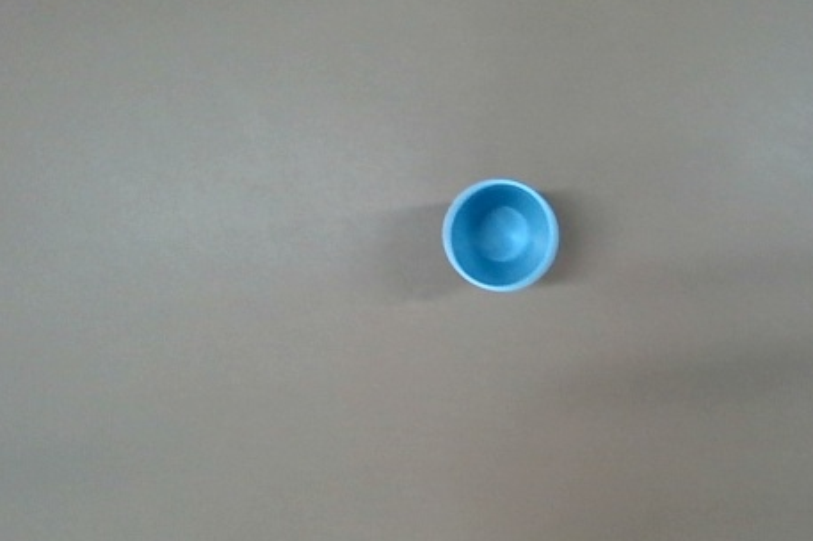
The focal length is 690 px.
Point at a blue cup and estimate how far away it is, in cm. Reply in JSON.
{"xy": [500, 226], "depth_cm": 56.2}
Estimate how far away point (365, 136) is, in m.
0.575
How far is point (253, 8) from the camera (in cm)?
55.5
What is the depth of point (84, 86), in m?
0.566
